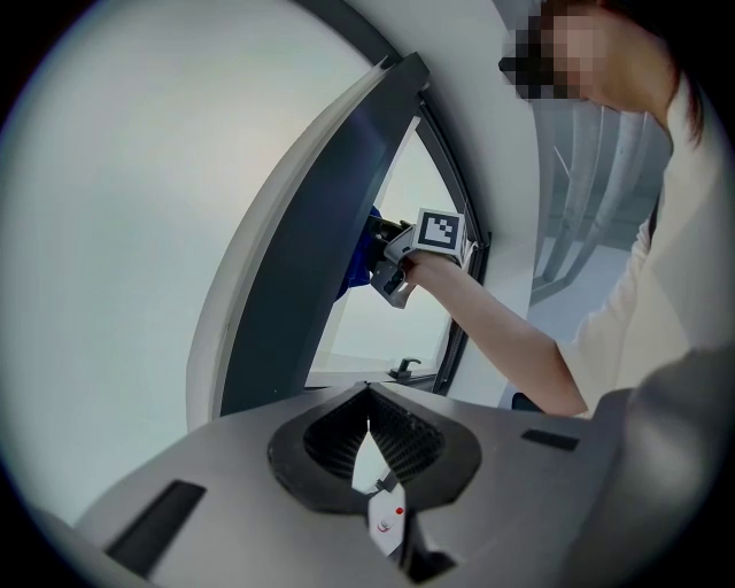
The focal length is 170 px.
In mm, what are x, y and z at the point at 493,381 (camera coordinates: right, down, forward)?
(603, 414, 672)

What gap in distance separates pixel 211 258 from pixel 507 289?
108.8cm

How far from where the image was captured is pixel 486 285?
0.835m

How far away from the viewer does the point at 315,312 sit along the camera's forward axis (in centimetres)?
20.6

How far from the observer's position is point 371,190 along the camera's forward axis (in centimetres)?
23.6

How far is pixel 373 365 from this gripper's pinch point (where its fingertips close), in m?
0.396

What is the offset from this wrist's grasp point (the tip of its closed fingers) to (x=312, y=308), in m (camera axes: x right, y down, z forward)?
(-0.072, -0.038, 0.088)

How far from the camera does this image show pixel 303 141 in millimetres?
184

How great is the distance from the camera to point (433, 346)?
0.775 m

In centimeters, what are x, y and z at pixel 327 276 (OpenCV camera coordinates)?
(-4.8, -2.4, 20.9)

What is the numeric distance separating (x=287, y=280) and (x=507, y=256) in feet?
3.535

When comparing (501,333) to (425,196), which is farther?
(425,196)

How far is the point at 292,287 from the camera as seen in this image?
0.575 ft

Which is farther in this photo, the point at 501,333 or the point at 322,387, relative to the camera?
the point at 322,387

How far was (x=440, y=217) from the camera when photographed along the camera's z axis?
0.222 metres

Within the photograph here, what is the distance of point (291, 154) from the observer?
18.4 centimetres

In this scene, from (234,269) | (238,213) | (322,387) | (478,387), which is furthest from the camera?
(478,387)

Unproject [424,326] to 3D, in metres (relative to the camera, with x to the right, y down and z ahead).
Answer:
(0.225, 0.124, 0.658)

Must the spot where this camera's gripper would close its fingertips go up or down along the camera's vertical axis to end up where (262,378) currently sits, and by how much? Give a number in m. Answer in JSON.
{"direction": "down", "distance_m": 0.038}

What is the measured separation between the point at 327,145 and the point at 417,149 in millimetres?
445

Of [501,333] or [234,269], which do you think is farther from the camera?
[501,333]

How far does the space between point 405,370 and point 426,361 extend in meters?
0.260

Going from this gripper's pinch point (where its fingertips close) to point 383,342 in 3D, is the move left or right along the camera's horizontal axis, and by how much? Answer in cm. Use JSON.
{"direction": "right", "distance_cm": 3.7}

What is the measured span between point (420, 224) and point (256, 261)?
20.9 centimetres

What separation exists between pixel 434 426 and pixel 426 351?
74.2 cm

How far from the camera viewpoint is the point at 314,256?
18.8 centimetres

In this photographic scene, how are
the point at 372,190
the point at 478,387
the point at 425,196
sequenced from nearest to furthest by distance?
the point at 372,190 → the point at 425,196 → the point at 478,387
